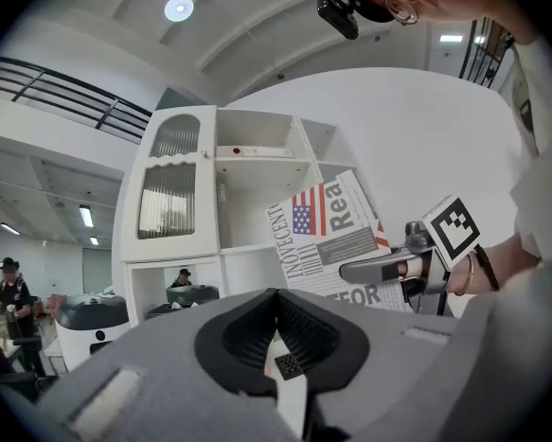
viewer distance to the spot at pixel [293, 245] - 9.6 inches
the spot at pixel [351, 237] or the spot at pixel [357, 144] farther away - the spot at pixel [357, 144]
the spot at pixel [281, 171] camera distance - 23.8 inches
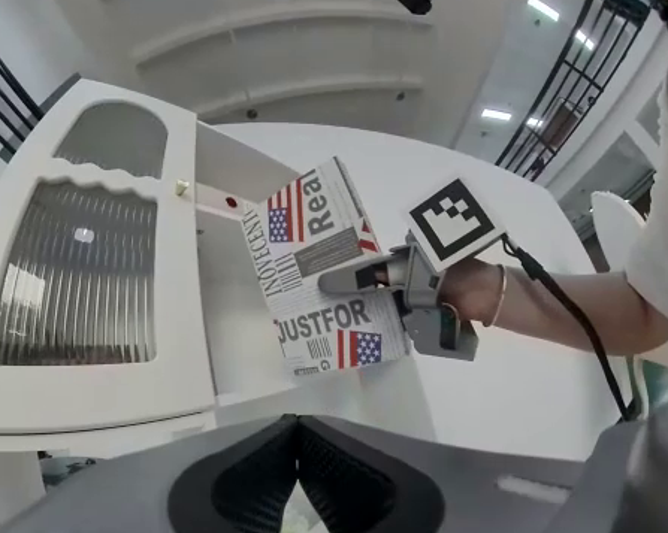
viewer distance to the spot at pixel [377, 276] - 9.1 inches
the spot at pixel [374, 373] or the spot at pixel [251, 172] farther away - the spot at pixel [374, 373]
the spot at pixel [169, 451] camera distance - 2.0 inches
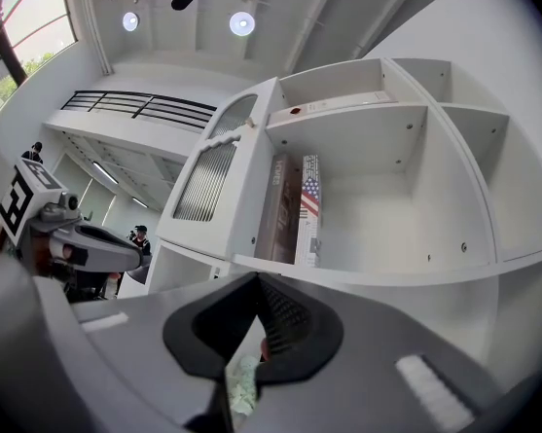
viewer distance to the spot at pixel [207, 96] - 84.9 inches
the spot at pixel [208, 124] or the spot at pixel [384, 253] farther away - the spot at pixel [208, 124]
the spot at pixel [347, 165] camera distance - 16.0 inches
